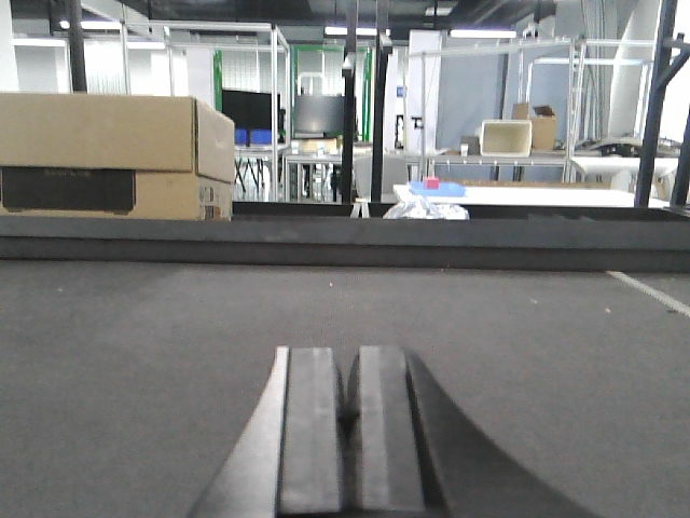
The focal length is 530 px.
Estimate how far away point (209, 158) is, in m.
1.001
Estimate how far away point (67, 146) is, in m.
0.933
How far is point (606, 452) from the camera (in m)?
0.416
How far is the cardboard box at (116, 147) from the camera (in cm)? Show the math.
Actual size ≈ 20.8 cm
Endpoints: (115, 216), (118, 96)
Size in pixels = √((118 − 115)² + (216 − 96)²) = 120 px
Distance from the camera = focal length × actual size / size in pixels = 530 × 20.8 / 120 = 91.9 cm
